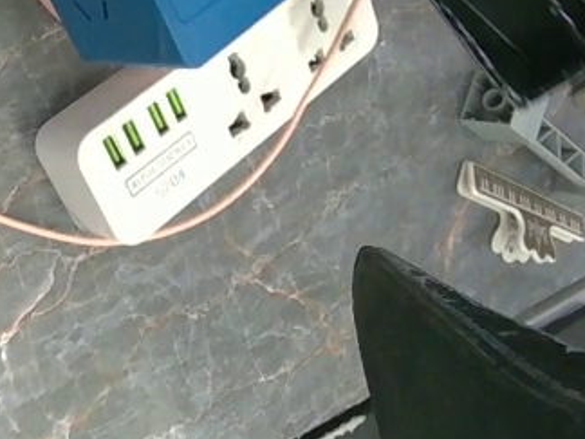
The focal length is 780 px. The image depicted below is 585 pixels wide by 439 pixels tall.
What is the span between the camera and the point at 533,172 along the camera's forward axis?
529 mm

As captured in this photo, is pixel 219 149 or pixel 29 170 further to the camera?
pixel 219 149

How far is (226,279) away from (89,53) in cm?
14.6

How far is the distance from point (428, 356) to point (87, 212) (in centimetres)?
18.6

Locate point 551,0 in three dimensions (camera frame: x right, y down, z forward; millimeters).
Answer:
(65, -56, 214)

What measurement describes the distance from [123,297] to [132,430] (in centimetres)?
6.2

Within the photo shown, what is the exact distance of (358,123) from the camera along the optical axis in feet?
1.332

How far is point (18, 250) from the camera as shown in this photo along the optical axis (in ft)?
0.923

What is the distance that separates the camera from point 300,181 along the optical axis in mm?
383

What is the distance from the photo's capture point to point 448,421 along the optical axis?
113 millimetres

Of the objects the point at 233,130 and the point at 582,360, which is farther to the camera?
the point at 233,130

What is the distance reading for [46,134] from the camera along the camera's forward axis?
10.74 inches

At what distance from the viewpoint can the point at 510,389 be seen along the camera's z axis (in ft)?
0.314

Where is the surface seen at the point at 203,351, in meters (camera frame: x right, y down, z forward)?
(-0.042, 0.060, 0.360)

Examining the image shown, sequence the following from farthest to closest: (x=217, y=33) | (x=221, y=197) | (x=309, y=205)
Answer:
(x=309, y=205)
(x=221, y=197)
(x=217, y=33)

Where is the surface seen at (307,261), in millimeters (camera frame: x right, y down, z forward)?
(5, 20, 398)

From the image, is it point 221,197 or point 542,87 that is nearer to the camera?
point 542,87

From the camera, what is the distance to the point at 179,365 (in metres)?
0.350

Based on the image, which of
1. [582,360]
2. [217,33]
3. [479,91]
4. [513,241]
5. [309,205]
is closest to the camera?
[582,360]

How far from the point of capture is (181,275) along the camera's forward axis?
1.120 ft

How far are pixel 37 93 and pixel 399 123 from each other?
0.215 metres

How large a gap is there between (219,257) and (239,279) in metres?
0.018

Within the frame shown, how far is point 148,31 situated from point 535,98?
10.7cm
